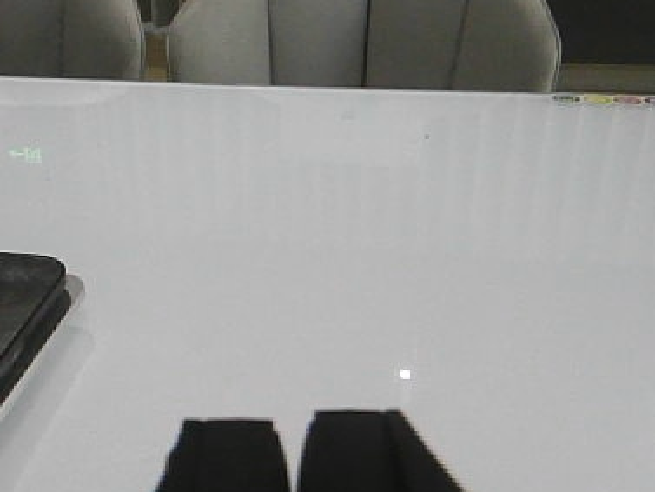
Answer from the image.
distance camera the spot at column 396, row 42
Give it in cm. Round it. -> 112
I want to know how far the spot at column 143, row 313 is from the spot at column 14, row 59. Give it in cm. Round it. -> 81
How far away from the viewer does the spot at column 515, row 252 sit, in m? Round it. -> 0.56
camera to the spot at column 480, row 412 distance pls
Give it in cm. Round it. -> 41
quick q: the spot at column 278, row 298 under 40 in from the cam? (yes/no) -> Yes.
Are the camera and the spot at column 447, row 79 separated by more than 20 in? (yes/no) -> Yes.
